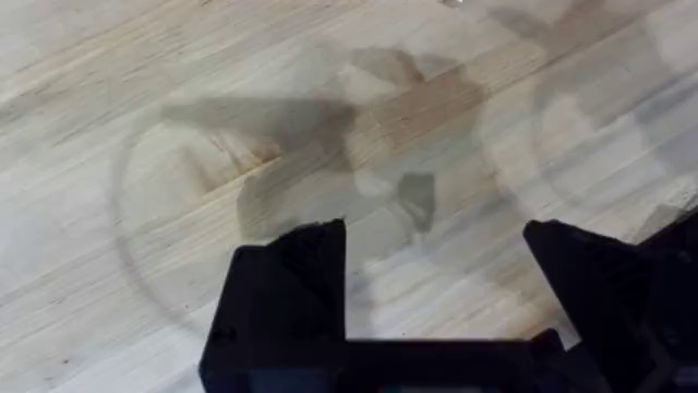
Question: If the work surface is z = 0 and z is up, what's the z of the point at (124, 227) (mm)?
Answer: 0 mm

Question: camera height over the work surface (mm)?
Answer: 382 mm

